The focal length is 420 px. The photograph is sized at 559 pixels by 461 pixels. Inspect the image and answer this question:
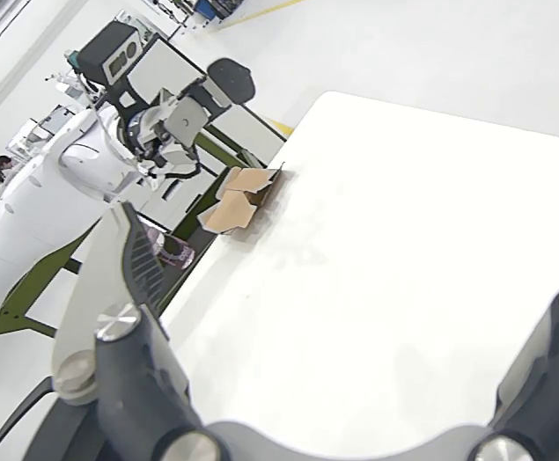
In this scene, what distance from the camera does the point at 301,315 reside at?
514mm

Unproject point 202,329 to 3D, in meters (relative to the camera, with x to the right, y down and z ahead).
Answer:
(-0.113, 0.145, 0.693)

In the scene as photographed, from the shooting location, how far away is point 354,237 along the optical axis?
503 millimetres

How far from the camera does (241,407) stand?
0.53 metres

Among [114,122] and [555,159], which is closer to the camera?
[555,159]

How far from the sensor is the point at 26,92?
551.4cm

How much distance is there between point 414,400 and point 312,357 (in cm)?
14.6

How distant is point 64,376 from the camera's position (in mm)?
91

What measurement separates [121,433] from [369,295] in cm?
38.4

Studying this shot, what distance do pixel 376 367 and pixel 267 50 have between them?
131.55 inches

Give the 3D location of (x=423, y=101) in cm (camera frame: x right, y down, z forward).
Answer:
(56.4, -51.4, 154.0)

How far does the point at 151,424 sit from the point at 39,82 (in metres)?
6.45

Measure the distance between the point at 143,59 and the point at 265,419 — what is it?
40.9 centimetres

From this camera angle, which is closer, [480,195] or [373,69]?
[480,195]

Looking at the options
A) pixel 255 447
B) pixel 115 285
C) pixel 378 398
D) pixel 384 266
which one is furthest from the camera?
pixel 384 266

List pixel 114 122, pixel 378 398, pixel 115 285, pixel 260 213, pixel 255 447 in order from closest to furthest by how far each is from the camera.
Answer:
pixel 255 447 < pixel 115 285 < pixel 378 398 < pixel 114 122 < pixel 260 213

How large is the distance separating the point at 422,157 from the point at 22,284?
0.98 meters

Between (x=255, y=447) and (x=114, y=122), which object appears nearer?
(x=255, y=447)

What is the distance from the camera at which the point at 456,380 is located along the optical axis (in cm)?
31.6

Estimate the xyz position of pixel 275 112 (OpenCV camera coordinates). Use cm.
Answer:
(-2.9, -74.7, 260.4)

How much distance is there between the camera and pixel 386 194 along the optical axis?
49.1 cm

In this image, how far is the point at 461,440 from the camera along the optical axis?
62 mm

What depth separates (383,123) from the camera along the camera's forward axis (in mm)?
571
